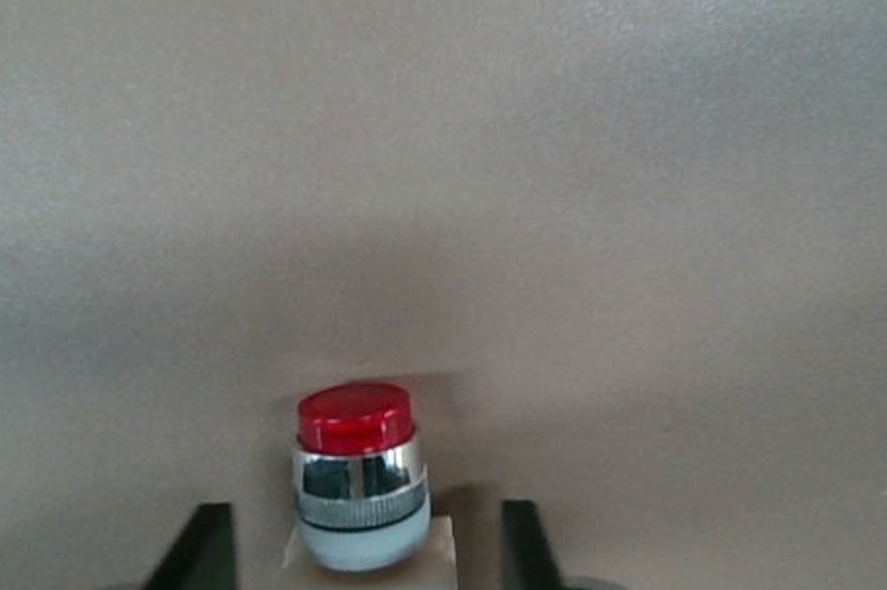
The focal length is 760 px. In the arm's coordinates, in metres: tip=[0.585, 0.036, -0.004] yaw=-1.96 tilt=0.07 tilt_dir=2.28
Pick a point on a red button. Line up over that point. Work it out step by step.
Red button: at (363, 559)
Where the gripper would land: (368, 539)
Gap right in the image ≈ 0.000 m
Gap up in the image ≈ 0.004 m
Image right, in the arm's axes = (cos(yaw), sin(yaw)) = (cos(-1.96), sin(-1.96)) = (-0.379, -0.925)
Image up, in the arm's axes = (-sin(yaw), cos(yaw)) = (0.925, -0.379)
Move = gap right × image right + gap up × image up = 0.000 × (-0.379, -0.925) + 0.004 × (0.925, -0.379) = (0.004, -0.002) m
New position = tip + move = (0.585, 0.036) + (0.004, -0.002) = (0.589, 0.034) m
Length of the move = √(0.004² + (-0.002)²) = 0.004 m
Lined up before moving (within 0.02 m)? 0.004 < 0.02, so yes
